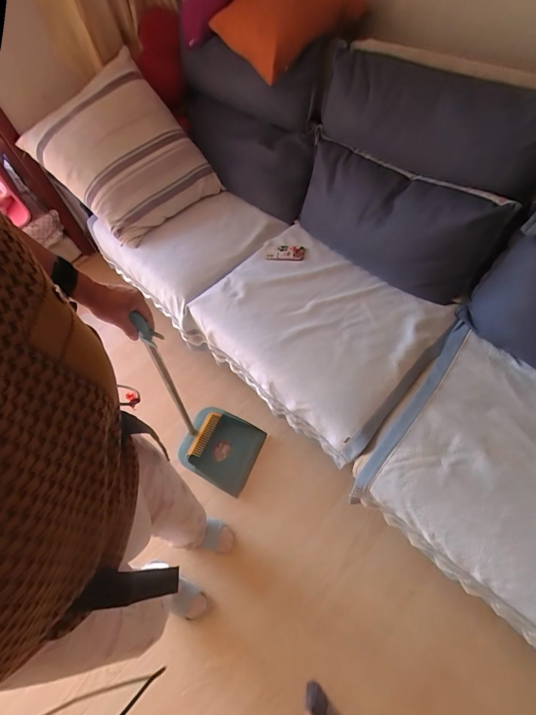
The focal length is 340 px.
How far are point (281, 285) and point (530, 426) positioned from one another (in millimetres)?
834

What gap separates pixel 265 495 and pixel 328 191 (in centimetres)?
112.3

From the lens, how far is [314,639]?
1007mm

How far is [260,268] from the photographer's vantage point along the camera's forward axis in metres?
1.302

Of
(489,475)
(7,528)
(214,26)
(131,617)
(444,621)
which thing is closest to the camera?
(7,528)

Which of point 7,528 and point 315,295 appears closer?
point 7,528

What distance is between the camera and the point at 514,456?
2.851 ft

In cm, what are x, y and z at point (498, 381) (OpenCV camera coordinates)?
(66.4, 6.8, 97.5)

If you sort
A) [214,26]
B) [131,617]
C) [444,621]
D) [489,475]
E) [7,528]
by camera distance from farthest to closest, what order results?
1. [214,26]
2. [444,621]
3. [489,475]
4. [131,617]
5. [7,528]

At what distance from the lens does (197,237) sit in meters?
1.419

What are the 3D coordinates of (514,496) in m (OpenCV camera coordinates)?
(0.601, 0.340, 0.825)

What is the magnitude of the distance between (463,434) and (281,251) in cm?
86.9

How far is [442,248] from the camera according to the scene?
102.5 centimetres

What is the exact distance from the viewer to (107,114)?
1308 mm

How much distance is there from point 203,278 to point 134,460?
1061 mm

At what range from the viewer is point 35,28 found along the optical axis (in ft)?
4.316

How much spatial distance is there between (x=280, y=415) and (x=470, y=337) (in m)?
0.671

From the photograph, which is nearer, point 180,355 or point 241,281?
point 241,281

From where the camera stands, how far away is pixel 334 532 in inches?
45.90

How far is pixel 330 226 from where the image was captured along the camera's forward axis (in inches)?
49.62

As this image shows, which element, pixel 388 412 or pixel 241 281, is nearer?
pixel 388 412

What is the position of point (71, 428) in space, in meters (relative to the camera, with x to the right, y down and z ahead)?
(-0.137, 0.049, 0.235)

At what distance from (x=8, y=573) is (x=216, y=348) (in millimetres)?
1112
